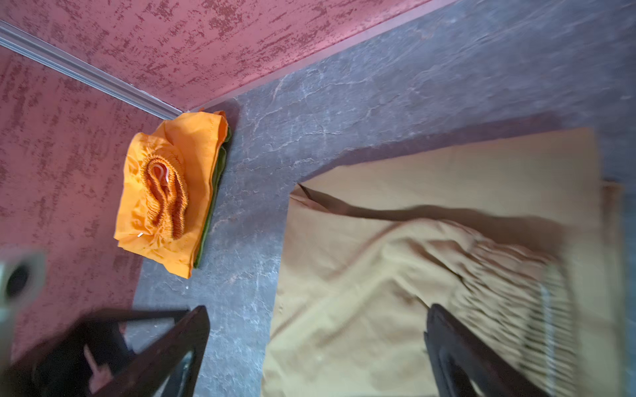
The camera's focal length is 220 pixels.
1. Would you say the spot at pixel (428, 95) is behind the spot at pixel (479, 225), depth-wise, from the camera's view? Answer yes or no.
Yes
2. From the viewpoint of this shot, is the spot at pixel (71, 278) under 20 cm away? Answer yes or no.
No
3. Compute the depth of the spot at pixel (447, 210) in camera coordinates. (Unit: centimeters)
20.2
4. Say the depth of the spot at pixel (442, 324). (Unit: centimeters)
8.1
